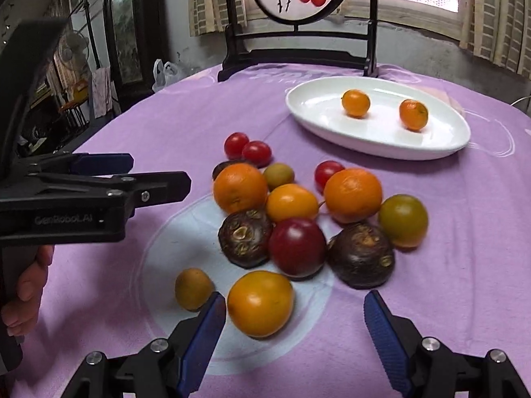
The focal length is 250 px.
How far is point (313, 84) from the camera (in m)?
0.348
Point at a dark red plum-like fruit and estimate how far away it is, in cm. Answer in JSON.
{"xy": [297, 246], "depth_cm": 15.1}
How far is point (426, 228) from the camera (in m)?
0.164
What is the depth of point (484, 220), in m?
0.188
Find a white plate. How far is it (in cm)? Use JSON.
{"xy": [324, 115], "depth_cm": 31.9}
